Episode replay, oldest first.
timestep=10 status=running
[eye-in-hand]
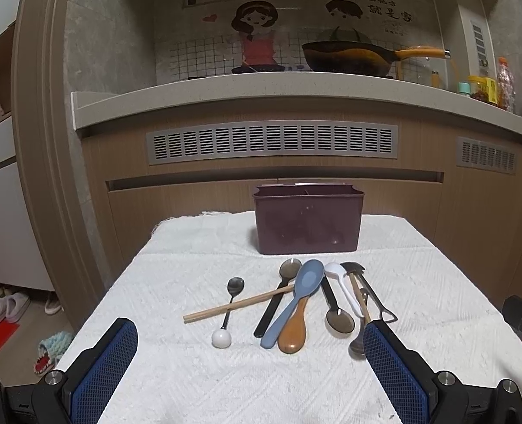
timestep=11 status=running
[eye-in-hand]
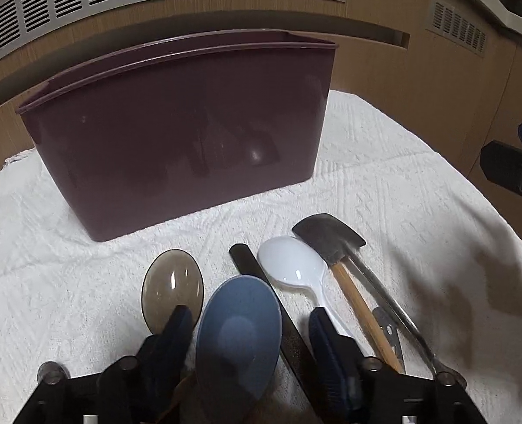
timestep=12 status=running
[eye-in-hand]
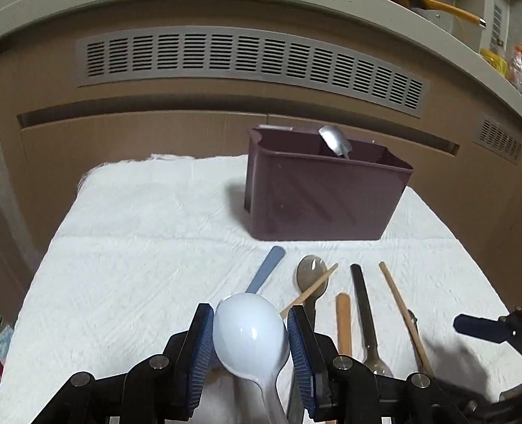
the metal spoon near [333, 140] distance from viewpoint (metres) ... 0.308
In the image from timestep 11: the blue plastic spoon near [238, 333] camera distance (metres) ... 0.102
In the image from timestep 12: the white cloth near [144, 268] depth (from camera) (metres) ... 0.235
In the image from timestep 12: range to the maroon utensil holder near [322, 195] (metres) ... 0.269
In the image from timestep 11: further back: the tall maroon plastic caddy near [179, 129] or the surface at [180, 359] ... tall maroon plastic caddy near [179, 129]
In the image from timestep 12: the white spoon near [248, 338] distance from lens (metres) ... 0.097
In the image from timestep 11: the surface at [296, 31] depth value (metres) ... 0.289
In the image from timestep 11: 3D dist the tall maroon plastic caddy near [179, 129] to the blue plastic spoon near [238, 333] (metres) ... 0.105
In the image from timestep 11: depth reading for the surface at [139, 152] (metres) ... 0.130
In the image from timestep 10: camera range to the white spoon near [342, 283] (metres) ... 0.365
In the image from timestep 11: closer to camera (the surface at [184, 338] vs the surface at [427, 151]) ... surface at [184, 338]
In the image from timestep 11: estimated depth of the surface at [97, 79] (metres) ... 0.094
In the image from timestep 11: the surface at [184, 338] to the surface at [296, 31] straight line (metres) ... 0.355
